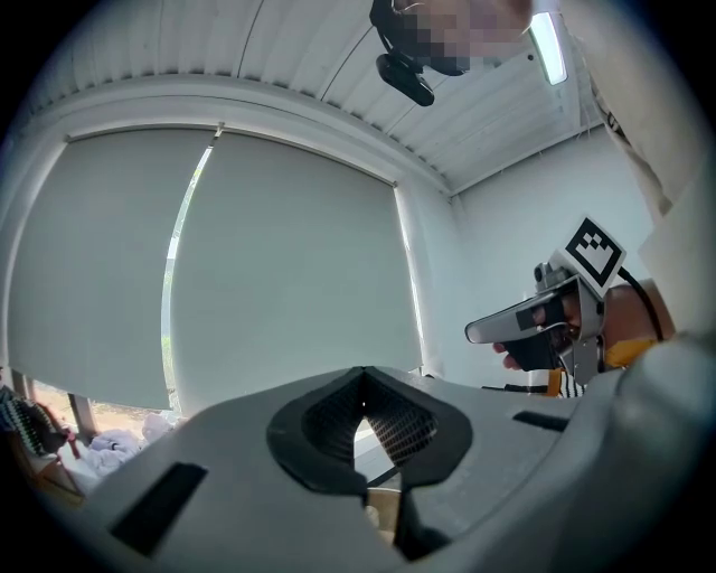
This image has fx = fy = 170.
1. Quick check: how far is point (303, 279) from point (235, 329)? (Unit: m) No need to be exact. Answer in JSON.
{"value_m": 0.48}
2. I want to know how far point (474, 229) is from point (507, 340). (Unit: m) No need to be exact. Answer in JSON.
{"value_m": 2.59}
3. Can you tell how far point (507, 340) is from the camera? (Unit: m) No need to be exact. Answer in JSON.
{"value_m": 0.15}
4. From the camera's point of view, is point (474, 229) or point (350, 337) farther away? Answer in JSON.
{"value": "point (474, 229)"}
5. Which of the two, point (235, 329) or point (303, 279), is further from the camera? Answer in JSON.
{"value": "point (303, 279)"}
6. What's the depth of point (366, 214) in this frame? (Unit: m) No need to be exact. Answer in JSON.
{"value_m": 1.45}
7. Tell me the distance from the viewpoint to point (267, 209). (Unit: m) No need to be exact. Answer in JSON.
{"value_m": 0.97}
